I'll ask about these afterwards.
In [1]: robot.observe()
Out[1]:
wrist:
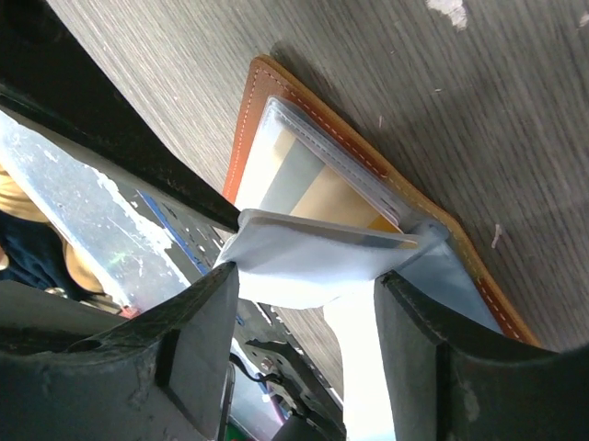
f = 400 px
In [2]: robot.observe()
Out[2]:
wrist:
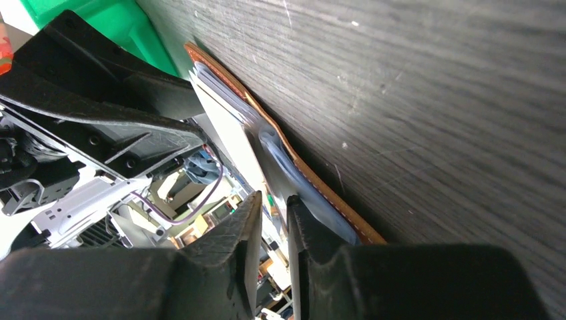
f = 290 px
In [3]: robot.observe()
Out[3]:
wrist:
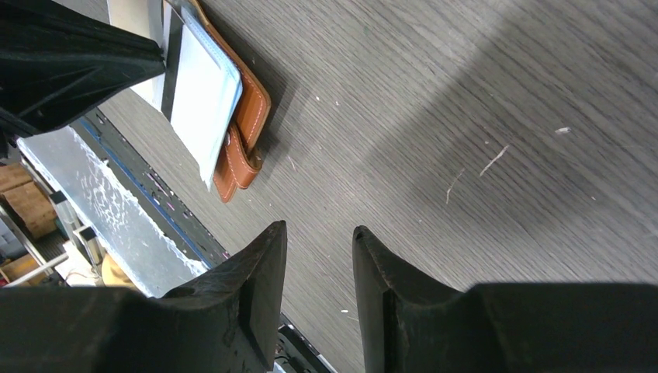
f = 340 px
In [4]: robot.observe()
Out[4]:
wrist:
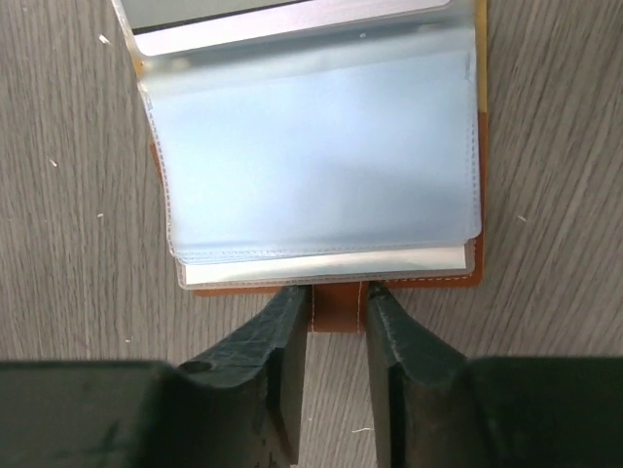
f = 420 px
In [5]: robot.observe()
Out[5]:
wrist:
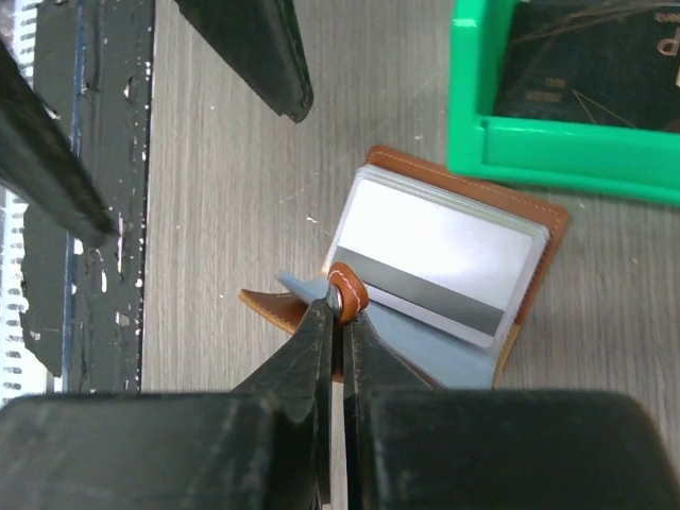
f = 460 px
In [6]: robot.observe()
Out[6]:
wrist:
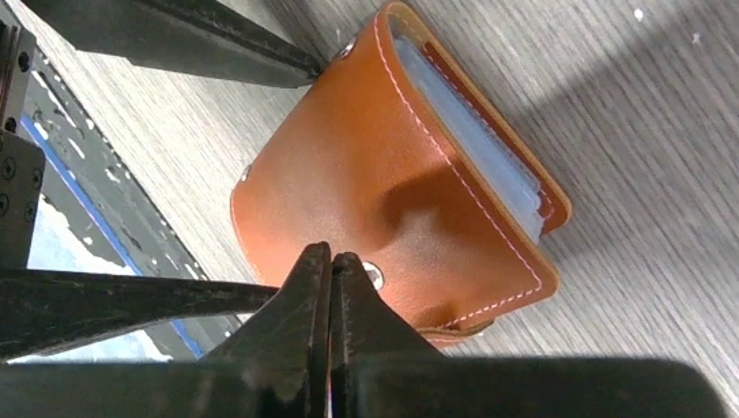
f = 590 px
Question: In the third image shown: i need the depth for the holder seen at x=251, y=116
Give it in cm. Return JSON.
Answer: {"estimate_cm": 17.8}

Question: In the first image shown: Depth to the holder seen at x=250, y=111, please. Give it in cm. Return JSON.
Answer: {"estimate_cm": 15.2}

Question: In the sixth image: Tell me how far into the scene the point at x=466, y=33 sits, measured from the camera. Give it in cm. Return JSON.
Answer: {"estimate_cm": 14.3}

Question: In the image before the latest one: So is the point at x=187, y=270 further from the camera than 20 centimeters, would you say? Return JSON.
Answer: {"estimate": true}

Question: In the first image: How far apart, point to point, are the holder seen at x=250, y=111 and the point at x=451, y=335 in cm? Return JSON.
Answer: {"estimate_cm": 10.9}

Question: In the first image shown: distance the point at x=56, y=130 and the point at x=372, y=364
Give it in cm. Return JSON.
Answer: {"estimate_cm": 14.8}

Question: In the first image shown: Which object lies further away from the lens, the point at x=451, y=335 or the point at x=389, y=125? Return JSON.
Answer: {"estimate": "point at x=389, y=125"}

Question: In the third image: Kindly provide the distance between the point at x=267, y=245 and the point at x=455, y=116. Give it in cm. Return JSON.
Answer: {"estimate_cm": 8.5}

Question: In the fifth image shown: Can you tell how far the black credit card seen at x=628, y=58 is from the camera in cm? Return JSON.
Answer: {"estimate_cm": 18.7}

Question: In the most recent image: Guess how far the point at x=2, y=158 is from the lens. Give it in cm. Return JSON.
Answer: {"estimate_cm": 14.9}

